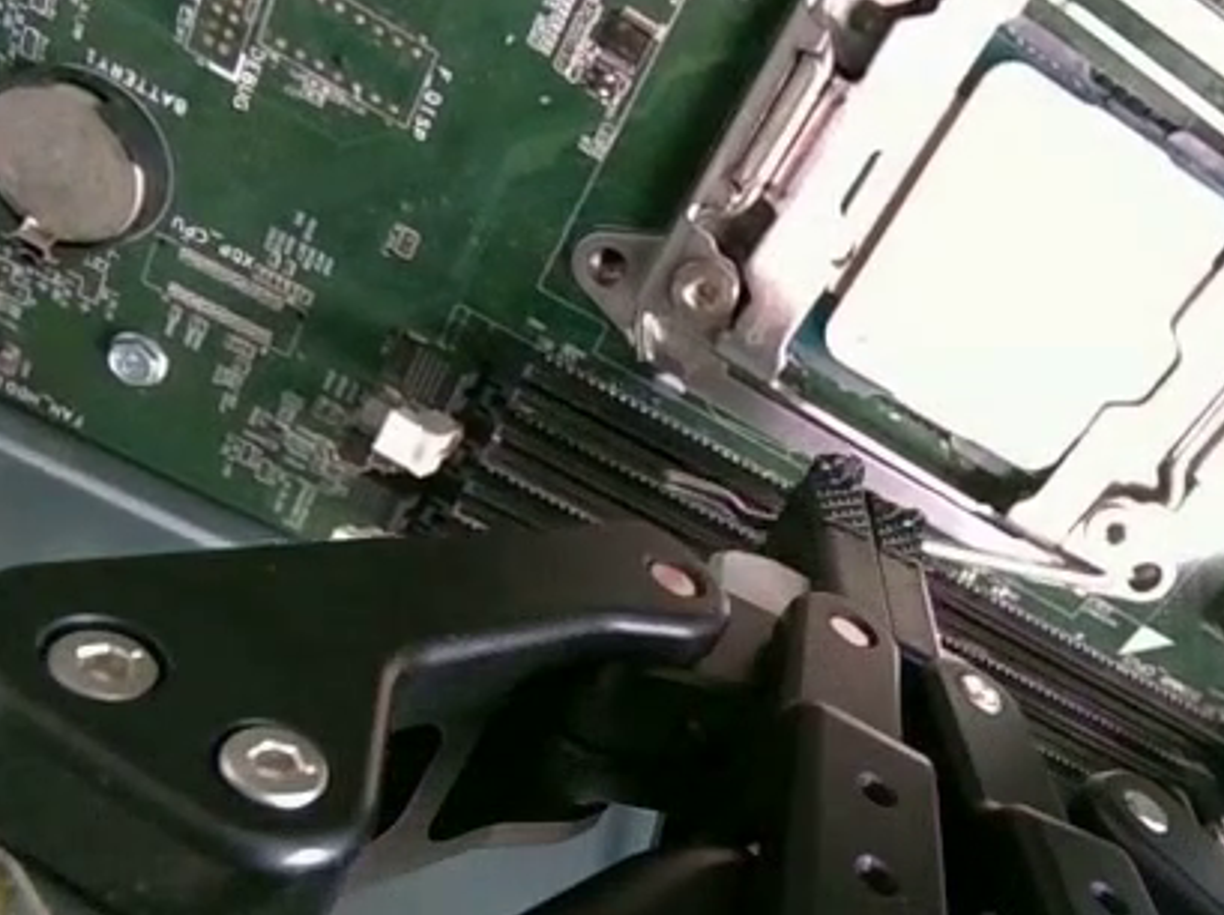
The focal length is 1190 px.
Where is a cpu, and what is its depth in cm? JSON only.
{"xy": [1042, 258], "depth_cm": 15.3}
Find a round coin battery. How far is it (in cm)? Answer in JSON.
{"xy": [61, 156], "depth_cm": 14.9}
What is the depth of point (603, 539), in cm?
11.4
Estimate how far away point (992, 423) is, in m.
0.17
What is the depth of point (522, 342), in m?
0.17
